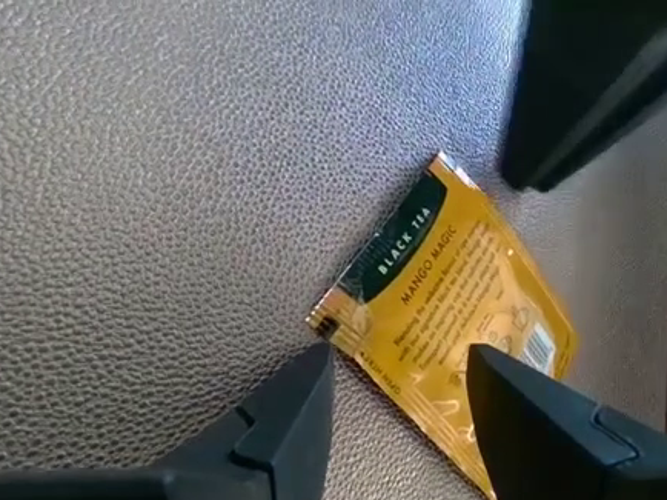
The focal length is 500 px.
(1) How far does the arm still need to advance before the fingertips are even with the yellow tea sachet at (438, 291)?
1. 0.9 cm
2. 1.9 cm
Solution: 2
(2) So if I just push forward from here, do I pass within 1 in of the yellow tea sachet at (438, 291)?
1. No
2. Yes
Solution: 2
